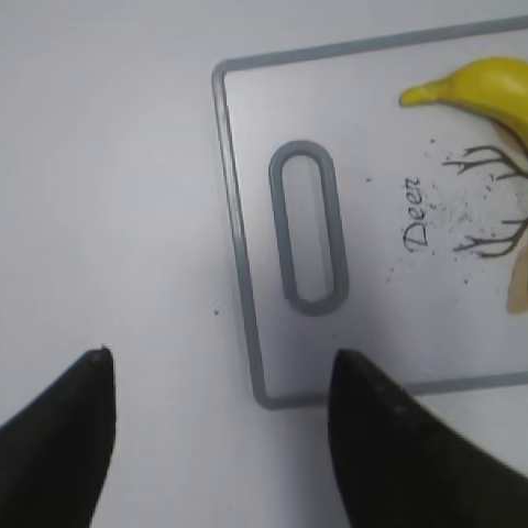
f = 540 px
What is the forward (approach-axis) distance from the jaw tips to the plastic banana near (513, 92)? Use a full sentence. Looking down the gripper's axis, the fingertips are behind the plastic banana near (513, 92) by 21.0 cm.
Give the depth of the cutting board near (354, 211) relative to the camera. Use a full sentence. The cutting board near (354, 211) is at a depth of 33.7 cm.
vertical offset, wrist-cam image, gripper line to the plastic banana near (513, 92)
Use a full sentence. In the gripper's frame, the plastic banana near (513, 92)'s up/down displacement from the approach line is 4.7 cm up.
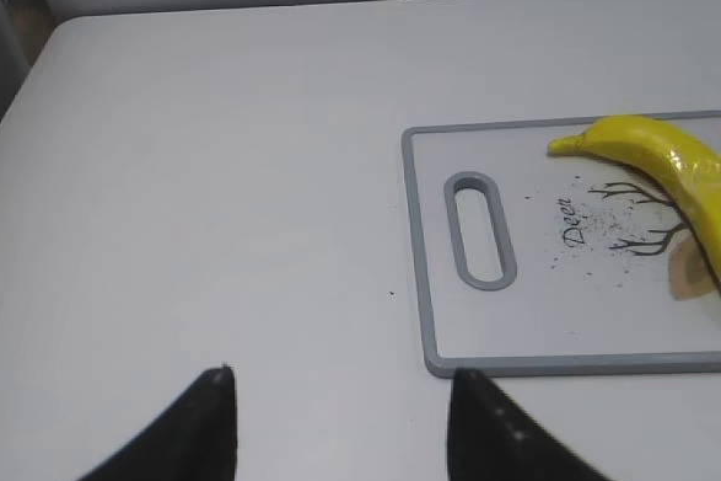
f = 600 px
What is the forward (approach-axis) distance from the jaw tips to the cutting board near (561, 266)? Use a full sentence. Looking down the gripper's axis, the fingertips are behind the cutting board near (561, 266) by 28.2 cm.
Give the depth of the plastic banana near (645, 143) relative to the camera. Use a full sentence. The plastic banana near (645, 143) is at a depth of 44.1 cm.
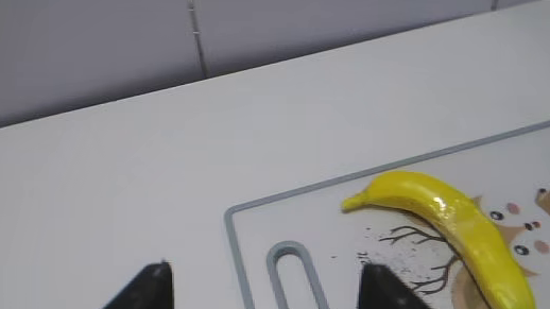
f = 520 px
What is the forward (approach-axis) distance from the jaw tips to the cutting board near (301, 252)? Use a full sentence. Looking down the gripper's axis, the fingertips are behind the cutting board near (301, 252) by 31.8 cm.
Give the depth of the plastic banana near (418, 193) relative to the camera. Use a full sentence. The plastic banana near (418, 193) is at a depth of 47.1 cm.
